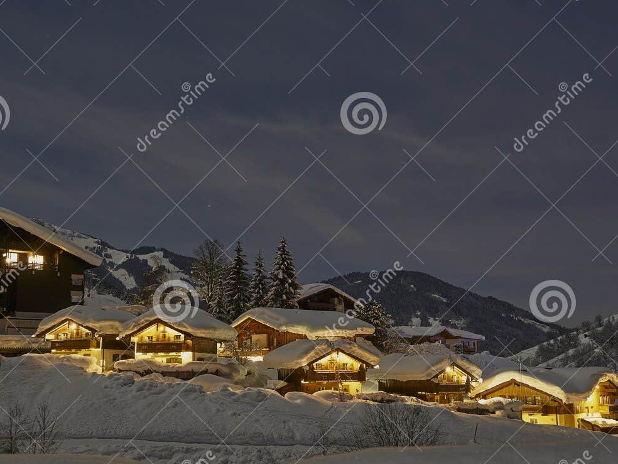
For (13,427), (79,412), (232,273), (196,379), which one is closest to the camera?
(13,427)

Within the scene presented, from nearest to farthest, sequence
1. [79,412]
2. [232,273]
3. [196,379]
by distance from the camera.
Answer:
1. [79,412]
2. [196,379]
3. [232,273]

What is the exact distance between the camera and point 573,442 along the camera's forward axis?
36.0ft

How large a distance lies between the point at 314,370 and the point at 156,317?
39.6ft

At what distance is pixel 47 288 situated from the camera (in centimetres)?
5354

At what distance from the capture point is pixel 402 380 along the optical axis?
4445 cm

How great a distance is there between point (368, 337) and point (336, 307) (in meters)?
5.34

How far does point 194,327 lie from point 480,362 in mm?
46379

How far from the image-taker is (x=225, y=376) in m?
41.9

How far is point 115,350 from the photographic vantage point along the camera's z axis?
45686 mm

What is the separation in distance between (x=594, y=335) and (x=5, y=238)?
2666 inches

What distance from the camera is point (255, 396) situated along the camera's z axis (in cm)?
3381

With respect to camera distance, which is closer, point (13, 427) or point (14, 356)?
point (13, 427)

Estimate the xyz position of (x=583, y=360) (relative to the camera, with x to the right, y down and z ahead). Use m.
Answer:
(29.12, 13.68, 67.01)

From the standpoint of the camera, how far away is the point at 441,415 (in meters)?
33.9

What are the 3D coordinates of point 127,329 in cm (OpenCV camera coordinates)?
(-1355, 730, 4468)

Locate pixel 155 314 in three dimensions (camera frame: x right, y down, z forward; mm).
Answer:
(-11253, 6003, 43866)

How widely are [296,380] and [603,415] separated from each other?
20.1 meters

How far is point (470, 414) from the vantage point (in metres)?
38.2

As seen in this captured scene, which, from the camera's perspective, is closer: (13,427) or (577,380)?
(13,427)

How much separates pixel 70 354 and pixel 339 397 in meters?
19.9

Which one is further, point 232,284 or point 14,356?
point 232,284

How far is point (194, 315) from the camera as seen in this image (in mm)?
46007
